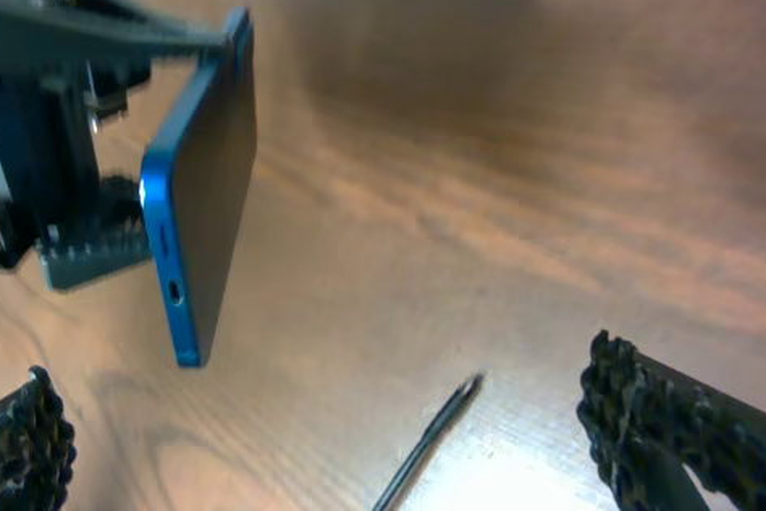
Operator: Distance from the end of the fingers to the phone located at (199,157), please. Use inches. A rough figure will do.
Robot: 3 in in a straight line.
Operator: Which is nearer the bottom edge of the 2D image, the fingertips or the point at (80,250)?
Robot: The fingertips are nearer the bottom of the 2D image than the point at (80,250).
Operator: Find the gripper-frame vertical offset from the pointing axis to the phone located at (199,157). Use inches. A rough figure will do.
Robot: Shift 1 in up.
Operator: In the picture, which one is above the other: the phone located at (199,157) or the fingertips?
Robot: In the picture, the phone located at (199,157) is above the fingertips.
